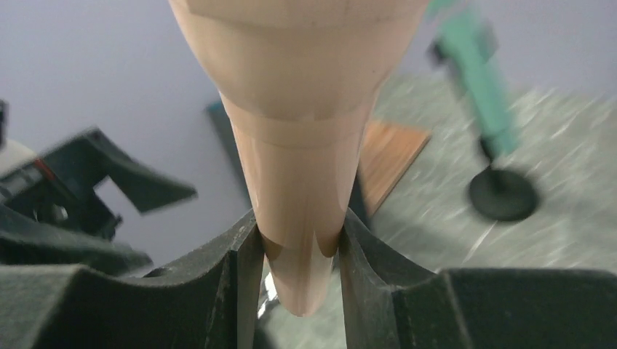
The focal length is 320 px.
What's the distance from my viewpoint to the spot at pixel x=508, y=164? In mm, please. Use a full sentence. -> Measured from the camera, the spot at pixel x=508, y=164 is 554 mm away.
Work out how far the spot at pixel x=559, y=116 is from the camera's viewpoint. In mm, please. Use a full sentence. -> The spot at pixel x=559, y=116 sits 554 mm from the camera.
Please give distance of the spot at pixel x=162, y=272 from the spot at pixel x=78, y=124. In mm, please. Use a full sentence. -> The estimated distance from the spot at pixel x=78, y=124 to the spot at pixel x=162, y=272 is 706 mm.
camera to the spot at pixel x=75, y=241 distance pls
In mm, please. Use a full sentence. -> In this image, the depth of the spot at pixel x=75, y=241 is roughly 230 mm.
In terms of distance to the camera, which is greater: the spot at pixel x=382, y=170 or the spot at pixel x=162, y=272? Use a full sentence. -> Between the spot at pixel x=382, y=170 and the spot at pixel x=162, y=272, the object deeper in the scene is the spot at pixel x=382, y=170.
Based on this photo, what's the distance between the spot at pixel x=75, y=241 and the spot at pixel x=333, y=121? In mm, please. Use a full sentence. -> The spot at pixel x=75, y=241 and the spot at pixel x=333, y=121 sit about 247 mm from each other.
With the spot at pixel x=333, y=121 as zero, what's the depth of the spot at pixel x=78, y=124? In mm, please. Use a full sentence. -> Subtracting the depth of the spot at pixel x=333, y=121 from that of the spot at pixel x=78, y=124 gives 546 mm.
